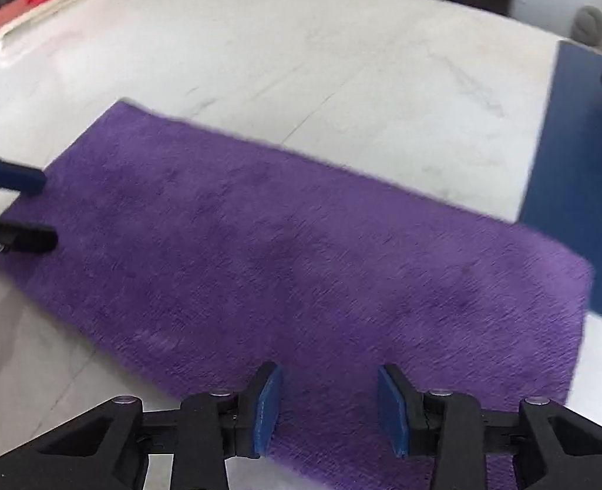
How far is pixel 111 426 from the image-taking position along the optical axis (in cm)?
7.6

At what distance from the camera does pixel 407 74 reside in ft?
1.123

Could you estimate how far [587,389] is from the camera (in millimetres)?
164

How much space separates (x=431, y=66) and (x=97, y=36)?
0.403 meters

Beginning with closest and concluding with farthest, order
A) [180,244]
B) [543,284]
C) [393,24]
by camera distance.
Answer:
[543,284] < [180,244] < [393,24]

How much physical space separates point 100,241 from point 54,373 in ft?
0.256

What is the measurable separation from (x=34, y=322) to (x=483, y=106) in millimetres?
338

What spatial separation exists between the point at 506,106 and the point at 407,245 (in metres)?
0.184

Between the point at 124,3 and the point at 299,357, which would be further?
the point at 124,3

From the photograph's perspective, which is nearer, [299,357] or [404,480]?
[404,480]

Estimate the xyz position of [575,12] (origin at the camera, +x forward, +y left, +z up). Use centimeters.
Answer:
(137.0, -111.0, 99.2)

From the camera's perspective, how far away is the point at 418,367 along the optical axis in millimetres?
172

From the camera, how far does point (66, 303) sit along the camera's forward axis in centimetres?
20.6

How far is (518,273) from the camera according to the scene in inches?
7.65

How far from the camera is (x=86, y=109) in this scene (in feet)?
1.127

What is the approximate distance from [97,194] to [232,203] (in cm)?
9.2

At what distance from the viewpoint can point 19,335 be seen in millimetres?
200

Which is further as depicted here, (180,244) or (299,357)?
(180,244)

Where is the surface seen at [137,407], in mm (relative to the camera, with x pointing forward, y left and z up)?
(84, 35, -34)

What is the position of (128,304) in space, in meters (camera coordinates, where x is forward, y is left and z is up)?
(0.201, 0.084, -0.028)

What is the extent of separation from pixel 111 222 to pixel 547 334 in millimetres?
235

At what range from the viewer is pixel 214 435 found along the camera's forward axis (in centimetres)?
7.6

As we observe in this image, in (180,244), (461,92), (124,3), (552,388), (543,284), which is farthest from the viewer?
(124,3)
